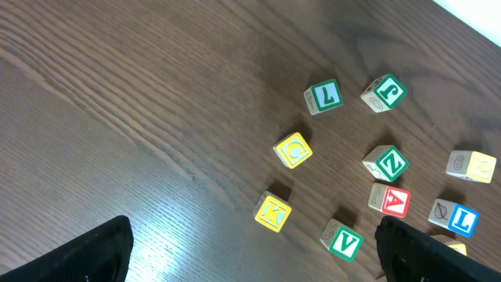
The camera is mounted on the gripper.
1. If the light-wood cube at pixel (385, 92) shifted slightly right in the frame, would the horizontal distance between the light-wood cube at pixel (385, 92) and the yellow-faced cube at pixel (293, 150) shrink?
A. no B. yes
A
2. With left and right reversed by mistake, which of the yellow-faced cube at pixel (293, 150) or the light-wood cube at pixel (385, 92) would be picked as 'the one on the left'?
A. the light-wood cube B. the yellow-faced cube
A
